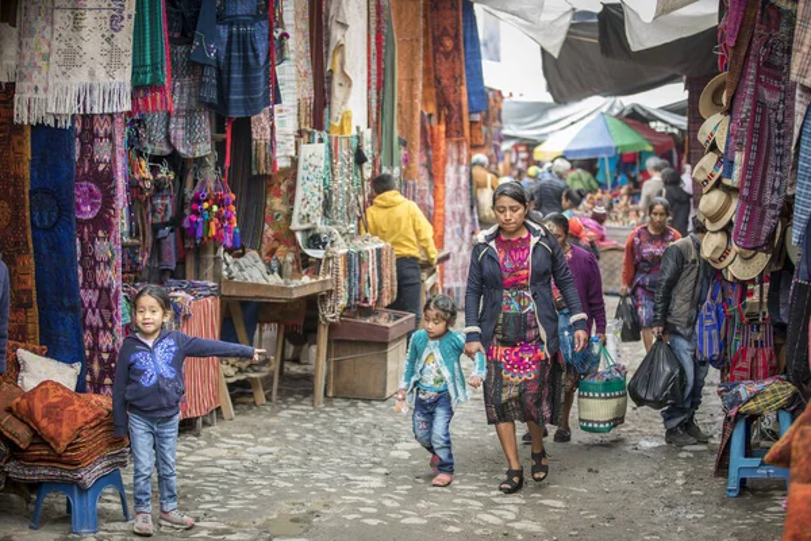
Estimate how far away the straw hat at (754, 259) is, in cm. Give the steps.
Opposite edges: (780, 220), (732, 278)
Physical size ≈ 43.3 cm
Apparent size = sqrt((780 - 732)^2 + (278 - 220)^2) = 75 px
Focal length ≈ 1180 px
Depth = focal length * physical size / apparent size = 1180 * 43.3 / 75 = 681.3 cm
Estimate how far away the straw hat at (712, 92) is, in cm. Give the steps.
Opposite edges: (726, 72), (704, 119)
Physical size ≈ 32.1 cm
Apparent size = sqrt((726 - 704)^2 + (119 - 72)^2) = 52 px
Depth = focal length * physical size / apparent size = 1180 * 32.1 / 52 = 728.4 cm
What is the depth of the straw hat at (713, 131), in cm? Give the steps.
Opposite edges: (720, 112), (720, 151)
Physical size ≈ 23.1 cm
Apparent size = 151 - 112 = 39 px
Depth = focal length * physical size / apparent size = 1180 * 23.1 / 39 = 698.9 cm
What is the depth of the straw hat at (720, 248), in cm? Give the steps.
Opposite edges: (718, 231), (718, 269)
Physical size ≈ 23.1 cm
Apparent size = 269 - 231 = 38 px
Depth = focal length * physical size / apparent size = 1180 * 23.1 / 38 = 717.3 cm
